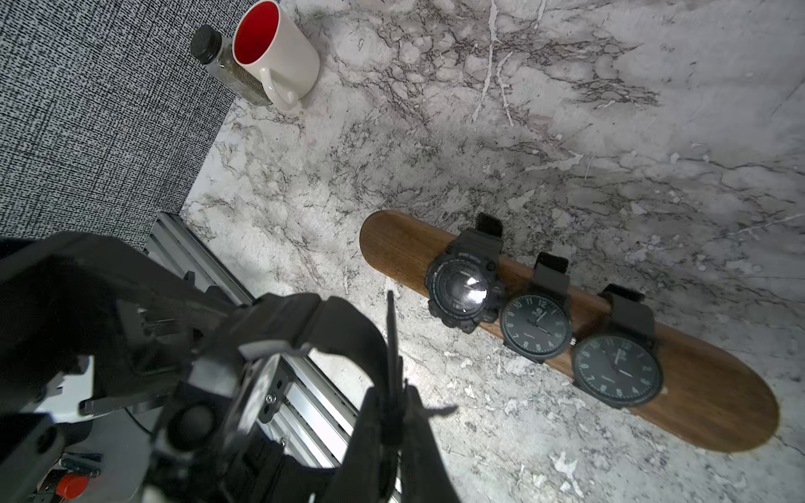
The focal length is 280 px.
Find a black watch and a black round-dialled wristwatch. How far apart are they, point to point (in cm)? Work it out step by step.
Black watch: pixel (465, 287), depth: about 19.0 cm
Black round-dialled wristwatch: pixel (535, 317), depth: about 17.8 cm
Offset across the image: about 4.4 cm
Depth offset = 19.0 - 17.8 = 1.2 cm
Distance = sqrt(offset across the image^2 + depth offset^2) = sqrt(4.4^2 + 1.2^2) = 4.6 cm
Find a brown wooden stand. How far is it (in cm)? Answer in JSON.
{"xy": [717, 407], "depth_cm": 14.5}
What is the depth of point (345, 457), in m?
0.066
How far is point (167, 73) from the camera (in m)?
0.474
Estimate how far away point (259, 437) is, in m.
0.111
